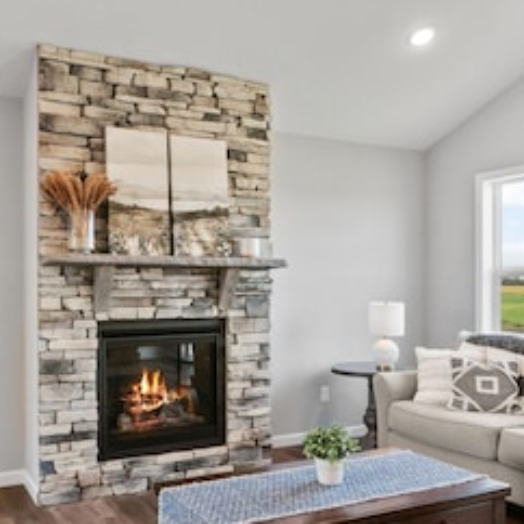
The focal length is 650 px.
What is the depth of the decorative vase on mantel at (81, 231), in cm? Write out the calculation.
Opposite edges: (81, 208), (81, 253)
Actual size: about 24.8 cm
Size in the image = 253 - 208 = 45 px
Depth = focal length * actual size / size in the image = 650 * 24.8 / 45 = 358.2 cm
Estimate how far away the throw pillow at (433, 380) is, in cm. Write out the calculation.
Opposite edges: (436, 348), (436, 405)
Actual size: about 36.4 cm
Size in the image = 405 - 348 = 57 px
Depth = focal length * actual size / size in the image = 650 * 36.4 / 57 = 415.1 cm
